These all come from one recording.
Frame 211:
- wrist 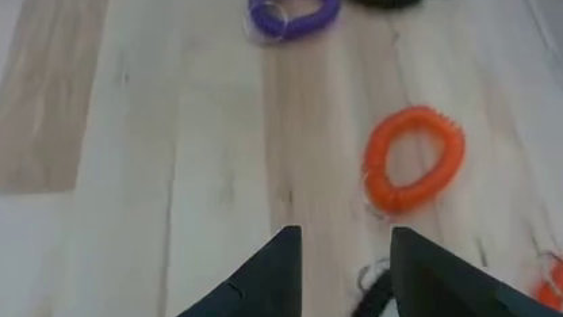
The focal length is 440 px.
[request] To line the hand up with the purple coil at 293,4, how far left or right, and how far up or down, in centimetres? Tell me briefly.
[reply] Go 1.8 cm to the left and 5.4 cm up.
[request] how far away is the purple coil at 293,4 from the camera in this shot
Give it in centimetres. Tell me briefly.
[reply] It's about 25.8 cm away.
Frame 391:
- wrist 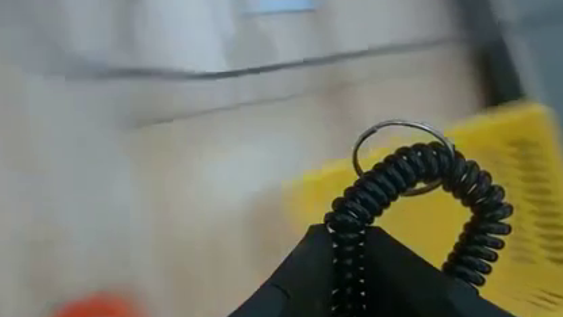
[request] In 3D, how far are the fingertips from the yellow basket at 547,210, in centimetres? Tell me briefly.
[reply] It measures 18.6 cm.
